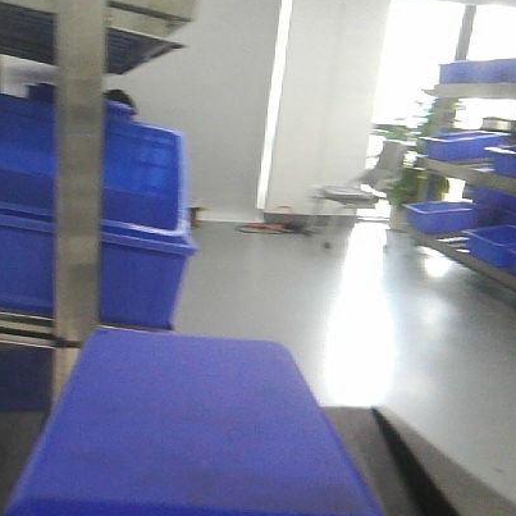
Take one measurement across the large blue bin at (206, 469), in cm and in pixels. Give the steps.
Actual span ≈ 4.0 cm
Opposite edges: (26, 469), (355, 469)
Span in the image = 355 - 26 = 329 px
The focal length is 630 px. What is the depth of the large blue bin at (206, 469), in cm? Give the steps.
Depth = focal length * actual span / span in the image = 630 * 4.0 / 329 = 7.7 cm
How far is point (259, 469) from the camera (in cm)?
7.9
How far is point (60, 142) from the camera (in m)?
0.843
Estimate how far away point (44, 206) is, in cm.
118.4
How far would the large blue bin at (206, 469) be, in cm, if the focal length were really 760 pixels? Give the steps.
Depth = focal length * actual span / span in the image = 760 * 4.0 / 329 = 9.2 cm
